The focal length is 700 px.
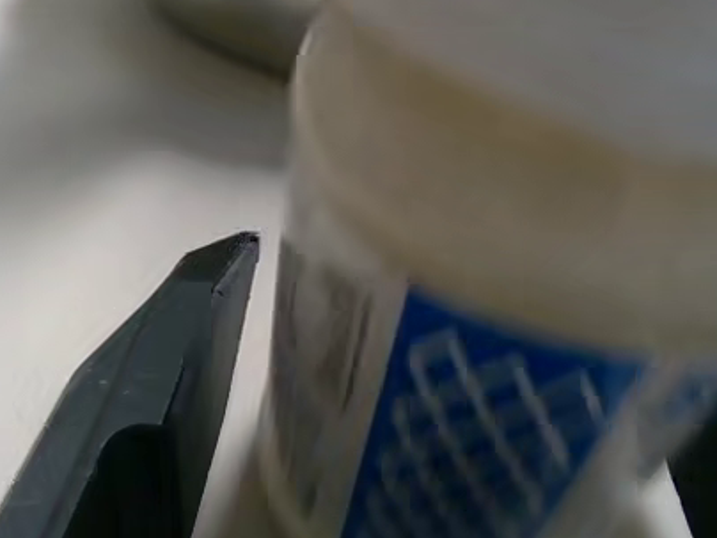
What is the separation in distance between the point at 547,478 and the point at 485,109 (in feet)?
0.130

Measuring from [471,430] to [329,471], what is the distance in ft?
0.073

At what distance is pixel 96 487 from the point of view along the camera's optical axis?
66 millimetres

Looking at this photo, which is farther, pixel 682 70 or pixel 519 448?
pixel 519 448

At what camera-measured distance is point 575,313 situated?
0.056 meters

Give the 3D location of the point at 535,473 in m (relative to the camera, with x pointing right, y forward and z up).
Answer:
(0.018, 0.071, -0.021)

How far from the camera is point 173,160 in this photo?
17.7 cm

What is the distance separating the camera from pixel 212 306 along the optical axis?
8.1cm

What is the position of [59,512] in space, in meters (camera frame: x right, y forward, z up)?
(-0.025, 0.062, -0.021)

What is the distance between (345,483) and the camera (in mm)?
81

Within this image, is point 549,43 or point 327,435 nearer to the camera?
point 549,43

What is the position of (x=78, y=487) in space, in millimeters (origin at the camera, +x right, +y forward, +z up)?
(-24, 64, -19)

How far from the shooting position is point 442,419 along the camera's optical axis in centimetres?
6.7

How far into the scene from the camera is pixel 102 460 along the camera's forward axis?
0.066 m

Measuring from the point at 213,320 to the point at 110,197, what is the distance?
9.6 centimetres

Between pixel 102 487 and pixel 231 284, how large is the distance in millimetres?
30

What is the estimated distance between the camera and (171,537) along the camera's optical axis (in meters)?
0.076

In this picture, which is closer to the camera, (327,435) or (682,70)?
(682,70)

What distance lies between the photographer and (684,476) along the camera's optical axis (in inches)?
3.44

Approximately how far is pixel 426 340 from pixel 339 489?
0.029m
